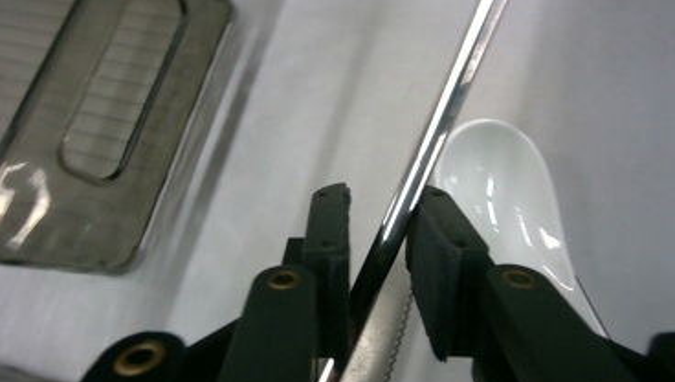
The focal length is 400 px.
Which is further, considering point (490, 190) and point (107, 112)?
point (107, 112)

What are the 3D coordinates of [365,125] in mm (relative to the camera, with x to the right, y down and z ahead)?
(13, -29, 179)

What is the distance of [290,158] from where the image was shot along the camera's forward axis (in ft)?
0.59

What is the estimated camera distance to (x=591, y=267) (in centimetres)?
14.9

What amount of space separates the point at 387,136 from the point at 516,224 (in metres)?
0.06

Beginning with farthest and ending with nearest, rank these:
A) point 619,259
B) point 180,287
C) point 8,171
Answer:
point 180,287, point 619,259, point 8,171

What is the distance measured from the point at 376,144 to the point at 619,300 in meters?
0.11

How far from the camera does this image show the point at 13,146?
111mm

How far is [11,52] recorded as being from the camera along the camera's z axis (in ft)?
0.72

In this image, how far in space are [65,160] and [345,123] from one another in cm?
10.8

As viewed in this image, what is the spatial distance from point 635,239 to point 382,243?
116 mm

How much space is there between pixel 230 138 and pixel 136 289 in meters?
0.08

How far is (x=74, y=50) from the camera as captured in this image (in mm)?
122

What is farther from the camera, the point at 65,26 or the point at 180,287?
the point at 180,287

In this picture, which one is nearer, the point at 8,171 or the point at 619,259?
the point at 8,171

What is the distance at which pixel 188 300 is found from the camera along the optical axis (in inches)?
6.59

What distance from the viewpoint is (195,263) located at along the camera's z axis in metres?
0.17

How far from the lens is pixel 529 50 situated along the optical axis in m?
0.18

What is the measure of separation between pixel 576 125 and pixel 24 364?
0.25 m

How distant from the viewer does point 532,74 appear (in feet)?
0.57

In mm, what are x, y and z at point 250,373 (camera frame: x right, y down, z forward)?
(-11, 23, 51)

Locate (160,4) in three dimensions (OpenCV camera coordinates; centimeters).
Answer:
(-7.3, -7.6, 16.2)

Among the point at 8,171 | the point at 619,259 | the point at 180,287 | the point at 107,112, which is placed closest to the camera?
the point at 8,171
